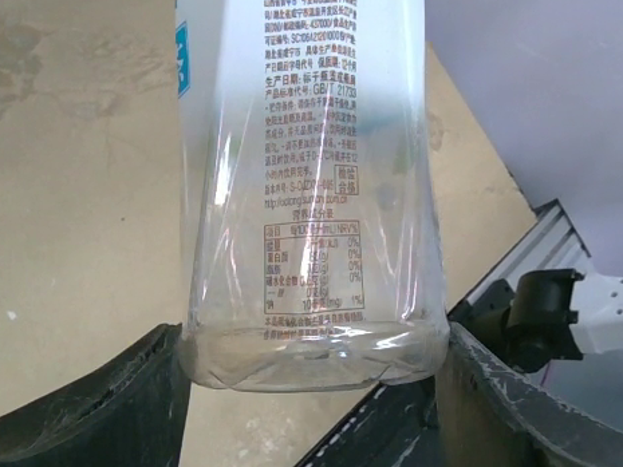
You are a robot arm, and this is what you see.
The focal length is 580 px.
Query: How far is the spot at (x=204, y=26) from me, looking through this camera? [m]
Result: Roughly 0.122 meters
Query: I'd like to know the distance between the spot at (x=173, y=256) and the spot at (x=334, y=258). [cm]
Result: Roughly 41.2 centimeters
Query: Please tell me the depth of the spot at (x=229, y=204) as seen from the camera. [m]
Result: Roughly 0.116 meters
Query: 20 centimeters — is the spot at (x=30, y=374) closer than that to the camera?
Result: Nope
